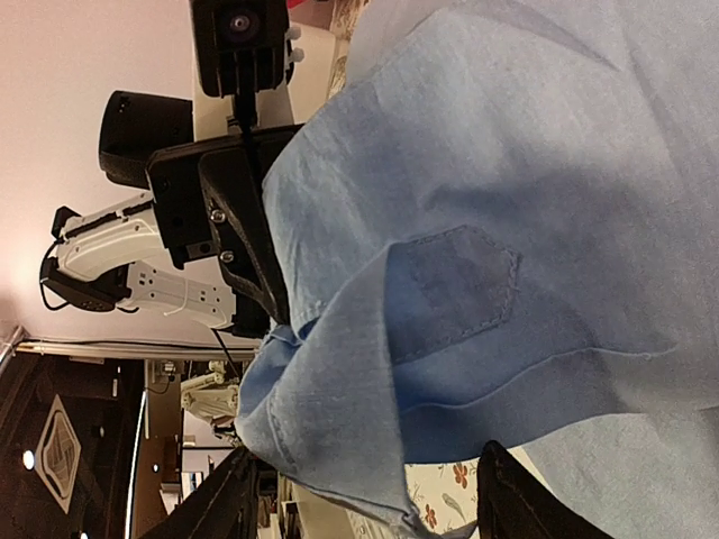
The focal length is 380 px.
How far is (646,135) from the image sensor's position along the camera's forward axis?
10.6 cm

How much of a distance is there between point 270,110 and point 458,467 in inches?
9.35

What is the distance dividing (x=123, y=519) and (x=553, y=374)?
5.445 metres

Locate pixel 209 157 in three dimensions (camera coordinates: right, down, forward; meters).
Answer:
(-0.064, -0.046, 0.148)

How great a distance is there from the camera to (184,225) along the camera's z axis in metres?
0.174

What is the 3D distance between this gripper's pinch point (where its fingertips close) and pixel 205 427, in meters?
4.281

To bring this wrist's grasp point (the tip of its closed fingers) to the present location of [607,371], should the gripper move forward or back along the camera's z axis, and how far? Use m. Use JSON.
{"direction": "forward", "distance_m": 0.025}

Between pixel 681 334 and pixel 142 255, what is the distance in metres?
0.398

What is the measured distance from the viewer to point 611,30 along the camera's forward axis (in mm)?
113

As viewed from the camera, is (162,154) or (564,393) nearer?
(564,393)

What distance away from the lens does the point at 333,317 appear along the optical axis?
9.2 cm

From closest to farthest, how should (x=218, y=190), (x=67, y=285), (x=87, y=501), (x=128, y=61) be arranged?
(x=218, y=190) → (x=67, y=285) → (x=128, y=61) → (x=87, y=501)

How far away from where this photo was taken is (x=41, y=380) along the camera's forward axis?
2.932 m

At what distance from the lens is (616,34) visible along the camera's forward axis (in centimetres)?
11.2

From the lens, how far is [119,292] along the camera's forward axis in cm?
41.3

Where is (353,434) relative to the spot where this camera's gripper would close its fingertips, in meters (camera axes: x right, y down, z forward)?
(-0.003, -0.015, -0.013)

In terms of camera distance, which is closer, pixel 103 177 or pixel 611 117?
pixel 611 117

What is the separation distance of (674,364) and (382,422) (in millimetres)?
103

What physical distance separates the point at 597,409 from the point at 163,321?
918 millimetres

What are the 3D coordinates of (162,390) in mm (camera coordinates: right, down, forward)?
(-630, 387, 1059)

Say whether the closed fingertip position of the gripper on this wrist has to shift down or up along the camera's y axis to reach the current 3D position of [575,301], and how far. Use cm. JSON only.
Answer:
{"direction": "up", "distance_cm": 4.0}

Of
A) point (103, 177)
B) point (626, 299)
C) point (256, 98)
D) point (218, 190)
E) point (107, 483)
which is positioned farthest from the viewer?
point (107, 483)

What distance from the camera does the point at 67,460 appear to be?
9.701ft

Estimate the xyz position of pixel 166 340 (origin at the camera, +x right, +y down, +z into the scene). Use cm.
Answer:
(-48.6, 18.2, 86.2)

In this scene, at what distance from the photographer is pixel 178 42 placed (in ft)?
1.930

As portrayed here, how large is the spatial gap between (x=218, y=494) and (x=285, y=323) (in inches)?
2.46
